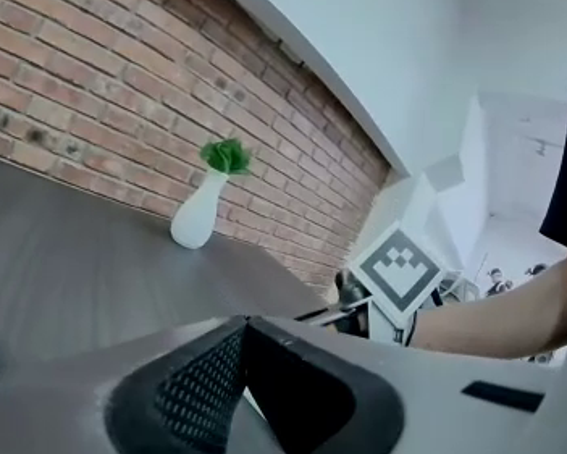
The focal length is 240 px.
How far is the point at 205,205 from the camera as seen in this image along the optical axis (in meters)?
0.568

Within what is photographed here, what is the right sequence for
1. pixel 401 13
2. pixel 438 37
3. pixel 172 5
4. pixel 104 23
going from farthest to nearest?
pixel 438 37 → pixel 401 13 → pixel 172 5 → pixel 104 23

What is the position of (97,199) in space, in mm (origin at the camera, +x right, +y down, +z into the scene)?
(-466, -62, 507)

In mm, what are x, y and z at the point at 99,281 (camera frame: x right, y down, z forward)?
(-241, 80, 269)

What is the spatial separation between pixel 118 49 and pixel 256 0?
1.249 feet

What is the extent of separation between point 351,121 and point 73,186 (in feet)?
3.533

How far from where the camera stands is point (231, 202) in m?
0.813

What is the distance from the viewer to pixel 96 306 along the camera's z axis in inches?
9.09

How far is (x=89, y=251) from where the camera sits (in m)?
0.313

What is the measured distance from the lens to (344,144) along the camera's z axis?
106.5 cm

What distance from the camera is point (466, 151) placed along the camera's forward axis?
124.7 cm

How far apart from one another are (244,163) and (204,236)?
0.208 m

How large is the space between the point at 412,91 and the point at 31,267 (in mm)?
1446

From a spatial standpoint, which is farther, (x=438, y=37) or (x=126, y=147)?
(x=438, y=37)

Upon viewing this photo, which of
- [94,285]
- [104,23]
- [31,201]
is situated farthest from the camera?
[104,23]

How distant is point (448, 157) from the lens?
119.4cm

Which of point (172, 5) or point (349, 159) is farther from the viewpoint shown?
point (349, 159)

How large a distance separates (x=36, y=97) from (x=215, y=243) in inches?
24.46

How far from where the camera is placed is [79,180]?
0.482 meters

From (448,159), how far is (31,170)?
1725 millimetres

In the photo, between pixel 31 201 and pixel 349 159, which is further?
pixel 349 159

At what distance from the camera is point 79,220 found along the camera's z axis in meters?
0.368

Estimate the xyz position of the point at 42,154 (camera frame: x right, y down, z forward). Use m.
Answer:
(-0.568, -0.163, 0.399)
